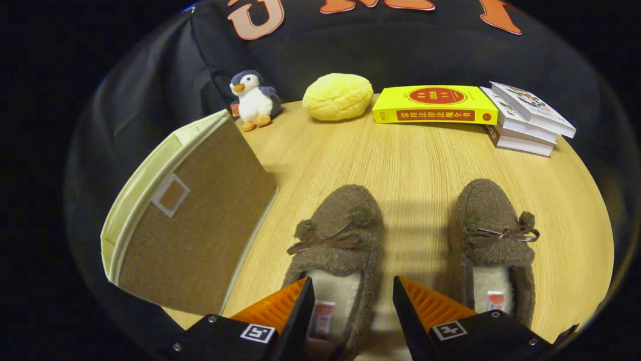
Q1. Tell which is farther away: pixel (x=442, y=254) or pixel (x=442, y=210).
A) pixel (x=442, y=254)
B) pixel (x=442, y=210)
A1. B)

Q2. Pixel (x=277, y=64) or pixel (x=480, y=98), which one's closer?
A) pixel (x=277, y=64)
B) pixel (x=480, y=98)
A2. B)

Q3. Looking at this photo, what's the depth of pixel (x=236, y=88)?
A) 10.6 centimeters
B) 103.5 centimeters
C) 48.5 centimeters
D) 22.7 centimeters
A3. C)

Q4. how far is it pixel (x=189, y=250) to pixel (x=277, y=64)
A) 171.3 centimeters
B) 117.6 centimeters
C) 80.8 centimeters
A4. C)

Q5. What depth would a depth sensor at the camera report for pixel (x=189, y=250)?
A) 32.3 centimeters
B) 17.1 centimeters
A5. B)

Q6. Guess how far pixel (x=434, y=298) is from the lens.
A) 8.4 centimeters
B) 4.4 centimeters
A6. A)

